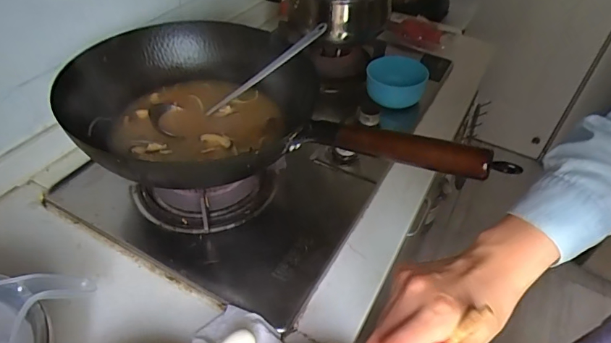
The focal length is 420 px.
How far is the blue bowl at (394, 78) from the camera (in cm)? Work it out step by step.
Edges: (366, 79), (428, 79)
Real size: about 11.5 cm
Apparent size = 428 - 366 = 62 px
Distance = focal length * real size / apparent size = 420 * 11.5 / 62 = 77.9 cm
